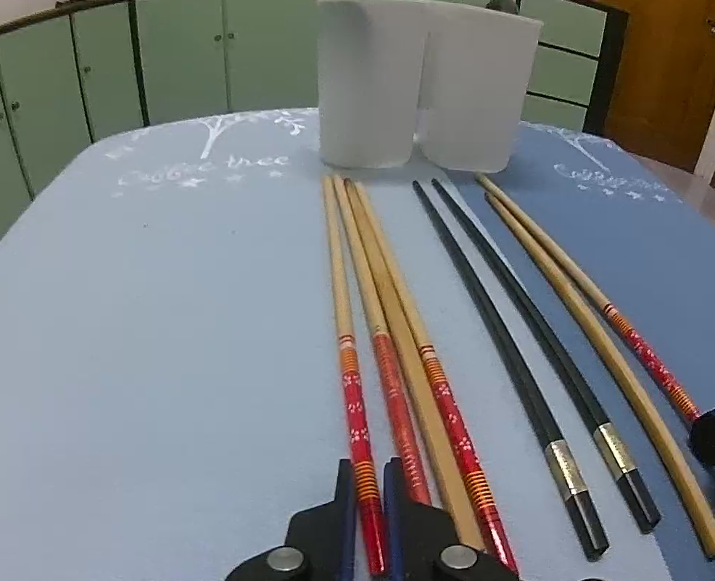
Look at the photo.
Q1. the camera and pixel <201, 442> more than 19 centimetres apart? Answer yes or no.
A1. No

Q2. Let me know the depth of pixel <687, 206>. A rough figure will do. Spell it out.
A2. Thirty-two centimetres

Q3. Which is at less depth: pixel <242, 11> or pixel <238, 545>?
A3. Pixel <238, 545>

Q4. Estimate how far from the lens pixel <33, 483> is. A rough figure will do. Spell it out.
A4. Eleven centimetres

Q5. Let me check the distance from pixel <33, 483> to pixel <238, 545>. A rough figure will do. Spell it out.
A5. Eight centimetres

